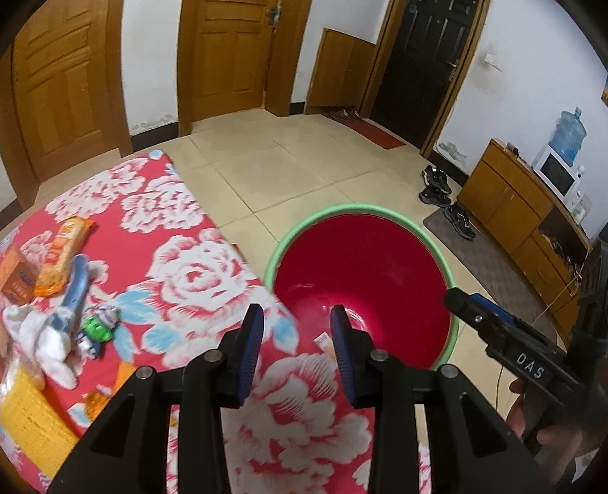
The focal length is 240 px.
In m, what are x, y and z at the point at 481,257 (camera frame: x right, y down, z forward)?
(1.085, 0.059, 1.158)

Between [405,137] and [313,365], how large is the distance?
8.400ft

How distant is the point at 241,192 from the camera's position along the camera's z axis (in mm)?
1117

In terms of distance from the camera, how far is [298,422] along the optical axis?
130 mm

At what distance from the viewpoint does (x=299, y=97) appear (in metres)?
1.819

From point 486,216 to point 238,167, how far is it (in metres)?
1.620

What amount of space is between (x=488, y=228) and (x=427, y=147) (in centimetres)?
103.5

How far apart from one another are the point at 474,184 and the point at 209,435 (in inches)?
69.09

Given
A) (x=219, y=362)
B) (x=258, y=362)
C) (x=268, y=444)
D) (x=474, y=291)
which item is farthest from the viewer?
(x=474, y=291)

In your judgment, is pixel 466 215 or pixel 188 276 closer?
pixel 188 276

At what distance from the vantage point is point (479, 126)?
1.397 m

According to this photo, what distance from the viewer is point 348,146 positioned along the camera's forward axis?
167.4cm

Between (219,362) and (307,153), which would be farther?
(307,153)

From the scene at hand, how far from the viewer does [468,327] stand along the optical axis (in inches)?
33.29

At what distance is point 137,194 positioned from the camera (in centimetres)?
23.8

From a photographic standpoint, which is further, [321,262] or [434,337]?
[321,262]

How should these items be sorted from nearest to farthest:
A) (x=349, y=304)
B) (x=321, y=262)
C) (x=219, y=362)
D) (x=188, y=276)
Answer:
1. (x=219, y=362)
2. (x=188, y=276)
3. (x=321, y=262)
4. (x=349, y=304)

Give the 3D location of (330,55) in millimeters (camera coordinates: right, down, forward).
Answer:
(234, -1671, 1559)

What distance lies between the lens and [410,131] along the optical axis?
6.749ft

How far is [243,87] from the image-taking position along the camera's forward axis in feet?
5.427

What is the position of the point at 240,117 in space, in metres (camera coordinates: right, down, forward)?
(-0.523, -1.078, 1.716)

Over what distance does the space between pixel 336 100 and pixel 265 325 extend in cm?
243.4

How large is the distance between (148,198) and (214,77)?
1788 millimetres
